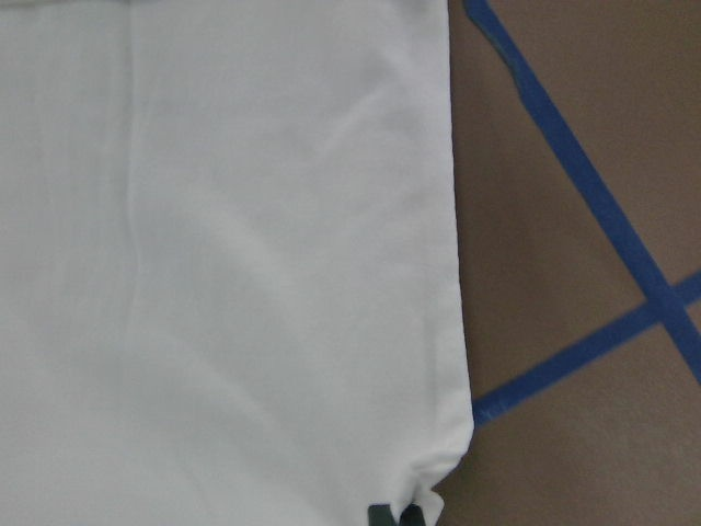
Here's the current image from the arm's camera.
> Say the depth of the point at x=91, y=115. Roughly is fine.
8in, roughly.
> In this image, is the point at x=205, y=236 over 4in away from the camera? True or false?
True
> Distance, the point at x=205, y=236 to the point at x=578, y=263? Roughly is fine.
Straight line: 6in.
> Is the point at x=300, y=459 more than 20in from where the picture was taken? True or false?
False
> Determine whether the point at x=127, y=263 is located at a distance greater than 15in from the camera. True or false?
False
> Depth estimate for the point at x=229, y=151, please. Roughly is fine.
Somewhere near 8in.
> Tell me how far into the scene the point at x=578, y=263 sits, measured from the camera. Roughly is fine.
The camera is 8in from the point at x=578, y=263.
